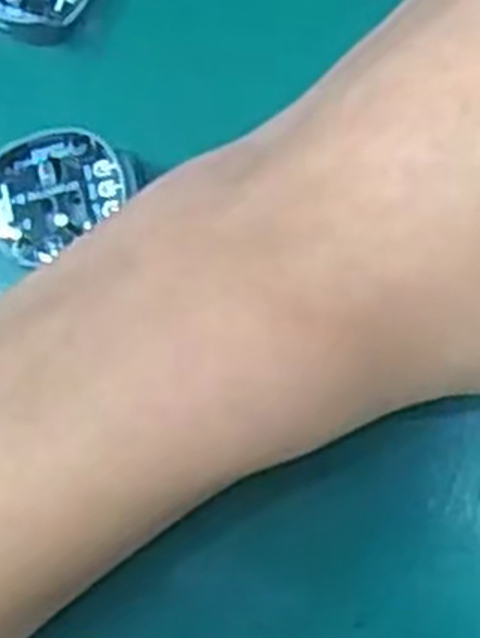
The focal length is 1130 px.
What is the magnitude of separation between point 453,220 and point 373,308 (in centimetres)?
1.7

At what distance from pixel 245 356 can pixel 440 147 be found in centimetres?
4.0

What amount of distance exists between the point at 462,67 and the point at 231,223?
40 millimetres

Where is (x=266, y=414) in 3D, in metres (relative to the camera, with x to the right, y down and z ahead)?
(0.004, 0.014, 0.161)

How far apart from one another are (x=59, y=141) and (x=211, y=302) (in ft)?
0.21

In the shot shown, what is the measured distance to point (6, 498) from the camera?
0.16 meters

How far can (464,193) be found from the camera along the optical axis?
156mm

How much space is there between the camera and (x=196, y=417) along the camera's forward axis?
0.16 metres

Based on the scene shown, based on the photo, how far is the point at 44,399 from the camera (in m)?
0.17

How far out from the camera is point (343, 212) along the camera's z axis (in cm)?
16.0

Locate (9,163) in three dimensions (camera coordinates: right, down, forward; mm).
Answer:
(-43, -29, 209)

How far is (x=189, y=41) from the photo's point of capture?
8.59 inches

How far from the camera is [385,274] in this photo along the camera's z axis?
0.16 meters

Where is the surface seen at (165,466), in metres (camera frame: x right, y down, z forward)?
(-0.011, 0.021, 0.162)

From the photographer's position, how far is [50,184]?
210mm

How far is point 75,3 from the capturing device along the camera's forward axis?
0.21 meters

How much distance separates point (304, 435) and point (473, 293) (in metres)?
0.03
